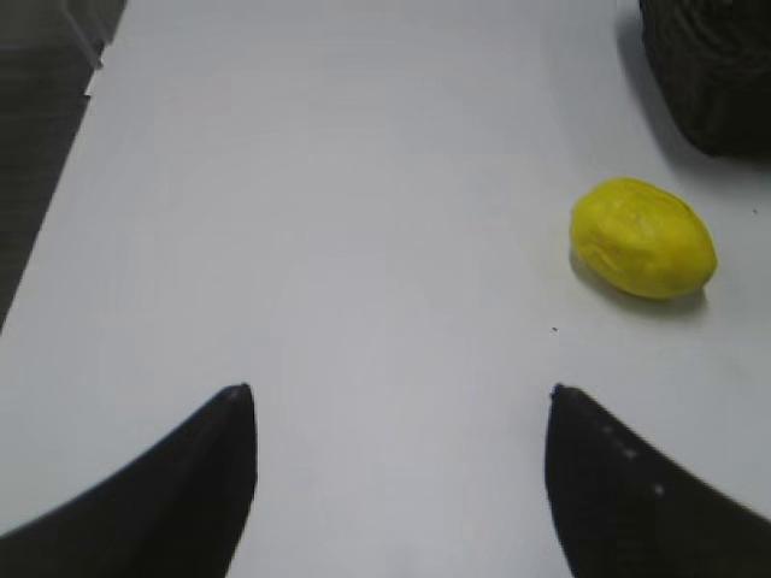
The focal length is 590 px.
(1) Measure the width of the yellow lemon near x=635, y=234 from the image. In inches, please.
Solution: 2.3
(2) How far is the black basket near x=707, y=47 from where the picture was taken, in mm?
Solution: 360
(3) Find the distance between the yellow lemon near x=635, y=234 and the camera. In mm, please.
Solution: 333
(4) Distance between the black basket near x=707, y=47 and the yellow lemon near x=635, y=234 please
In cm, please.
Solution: 12.9
